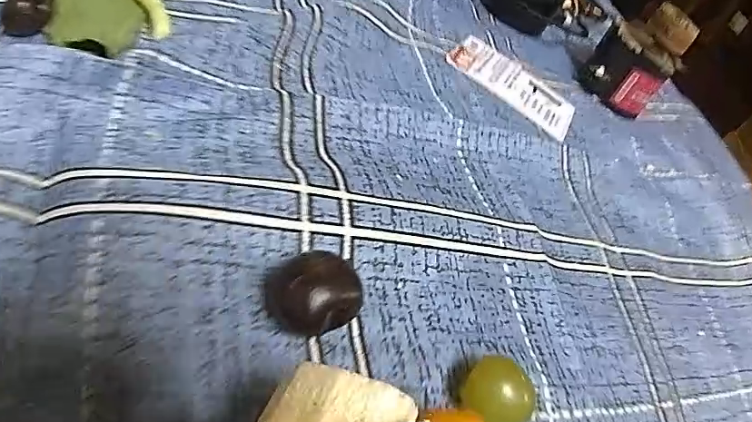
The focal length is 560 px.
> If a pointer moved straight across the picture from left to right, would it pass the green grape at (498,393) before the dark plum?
no
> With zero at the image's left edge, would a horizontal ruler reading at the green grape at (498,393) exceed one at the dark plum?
yes
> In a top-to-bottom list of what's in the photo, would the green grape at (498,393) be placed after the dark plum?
yes
